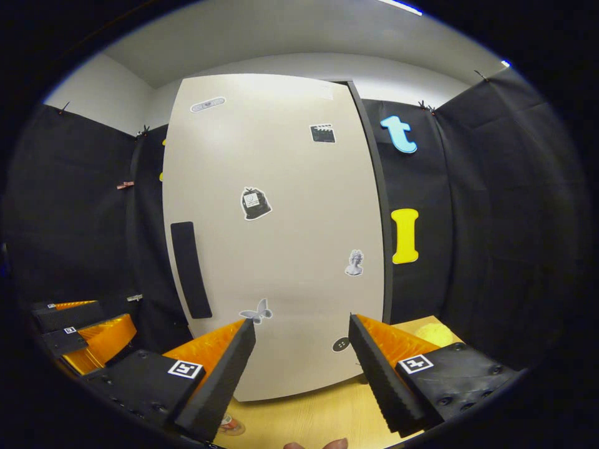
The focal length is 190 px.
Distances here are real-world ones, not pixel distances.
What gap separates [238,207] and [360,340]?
228 millimetres

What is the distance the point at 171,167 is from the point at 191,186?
0.186ft

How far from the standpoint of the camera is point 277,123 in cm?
26.1

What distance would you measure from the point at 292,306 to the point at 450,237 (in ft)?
2.840

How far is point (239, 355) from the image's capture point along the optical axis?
0.087m

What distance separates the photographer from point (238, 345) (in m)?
0.090

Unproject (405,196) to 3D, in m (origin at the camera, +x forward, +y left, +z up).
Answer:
(0.723, -0.463, 0.151)

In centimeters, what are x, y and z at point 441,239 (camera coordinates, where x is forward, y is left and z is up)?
(69.9, -68.2, -6.0)

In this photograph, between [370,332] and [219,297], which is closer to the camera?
[370,332]

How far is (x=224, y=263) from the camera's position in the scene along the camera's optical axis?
24.5cm

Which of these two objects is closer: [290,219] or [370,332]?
[370,332]

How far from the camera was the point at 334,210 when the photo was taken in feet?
0.926

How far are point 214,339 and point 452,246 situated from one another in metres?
1.002

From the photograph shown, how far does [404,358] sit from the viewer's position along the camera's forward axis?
0.060 meters

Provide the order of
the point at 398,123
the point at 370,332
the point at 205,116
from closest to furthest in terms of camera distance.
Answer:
1. the point at 370,332
2. the point at 205,116
3. the point at 398,123

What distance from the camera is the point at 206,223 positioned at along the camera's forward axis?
9.43 inches

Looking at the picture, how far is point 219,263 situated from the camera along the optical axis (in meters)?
0.243

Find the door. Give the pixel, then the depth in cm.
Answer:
(275,237), 26.2 cm
